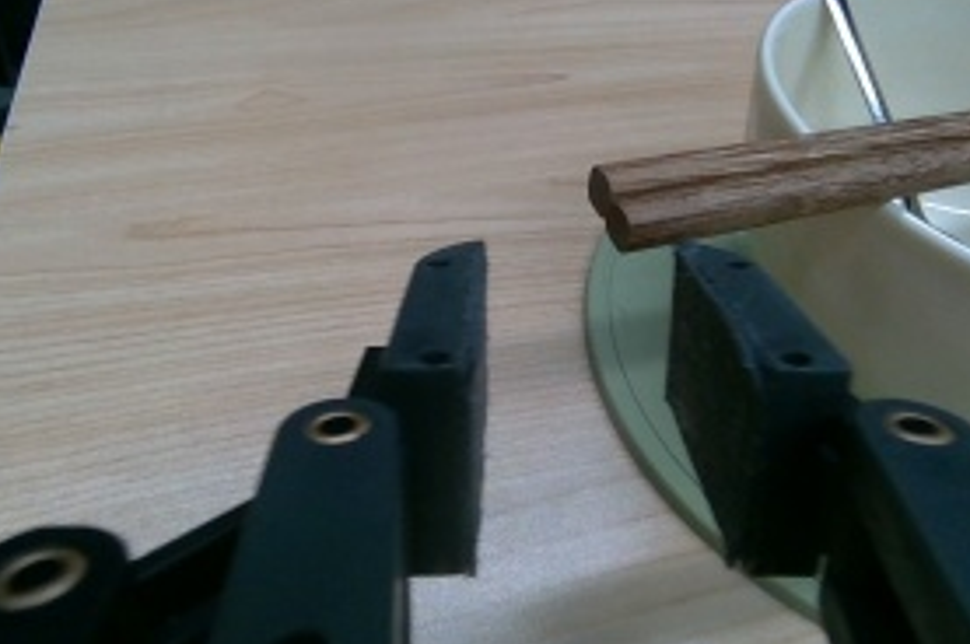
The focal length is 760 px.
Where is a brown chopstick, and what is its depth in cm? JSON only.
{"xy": [677, 197], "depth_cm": 8.9}
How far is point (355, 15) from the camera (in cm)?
29.0
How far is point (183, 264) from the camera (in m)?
0.191
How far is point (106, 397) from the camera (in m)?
0.161
